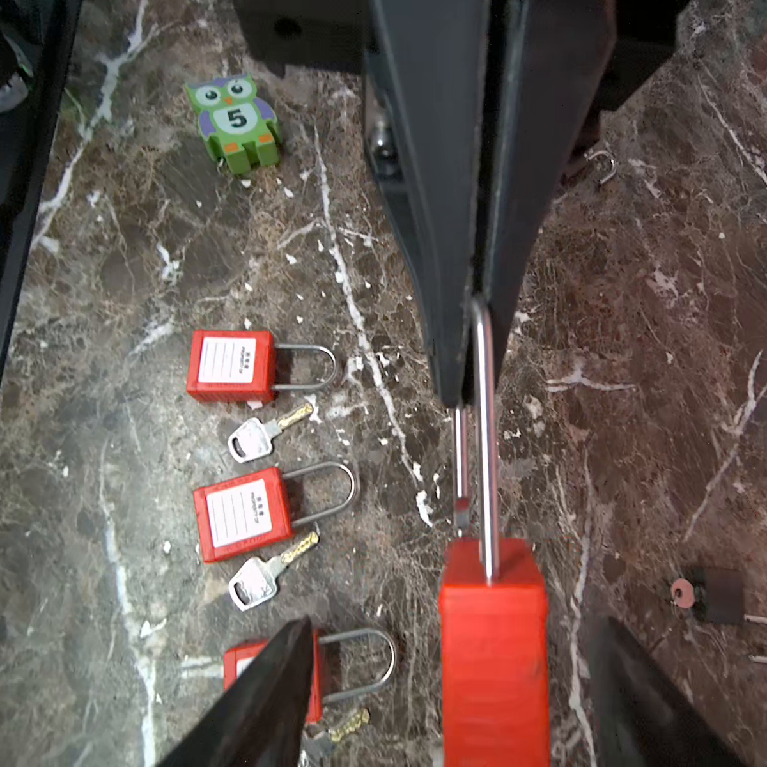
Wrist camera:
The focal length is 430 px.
Which of the key located at x=265, y=432 or the red padlock located at x=493, y=638 would come nearer the other if slid rightward in the camera's view?

The key

Ranking the objects by how close they appear to the image's bottom edge, closest first, does the key located at x=265, y=432 rank above the red padlock located at x=493, y=638?

No

To shove the key located at x=265, y=432 toward the middle of the image, which side of it do you press on, left or right?

Left

With a dark bar growing down from the image's top, would the red padlock located at x=493, y=638 stay uncovered longer than the key located at x=265, y=432?

Yes

